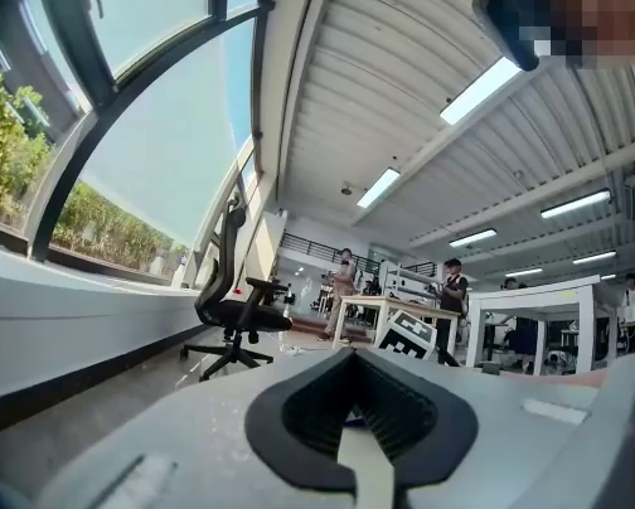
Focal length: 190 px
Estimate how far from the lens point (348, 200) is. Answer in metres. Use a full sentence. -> The range from the camera to point (348, 200) is 3.995 m.
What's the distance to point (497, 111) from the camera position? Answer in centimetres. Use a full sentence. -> From where the picture was taken, point (497, 111) is about 120.8 cm away.
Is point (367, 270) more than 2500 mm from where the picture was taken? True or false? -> true
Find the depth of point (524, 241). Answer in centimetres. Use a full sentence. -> Along the camera's viewing axis, point (524, 241) is 288.1 cm out.
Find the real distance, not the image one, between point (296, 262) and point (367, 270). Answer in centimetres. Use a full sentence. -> The actual distance between point (296, 262) and point (367, 270) is close to 178.8 cm.
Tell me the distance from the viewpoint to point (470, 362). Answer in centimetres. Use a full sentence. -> Point (470, 362) sits 61.4 cm from the camera.
